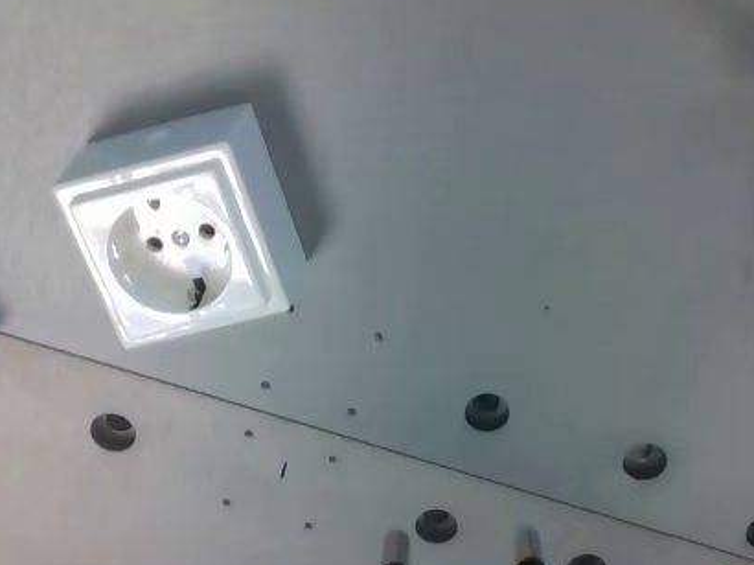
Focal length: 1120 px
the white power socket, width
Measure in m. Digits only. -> 0.071
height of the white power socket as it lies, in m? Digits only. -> 0.051
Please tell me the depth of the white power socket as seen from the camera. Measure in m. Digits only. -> 0.381
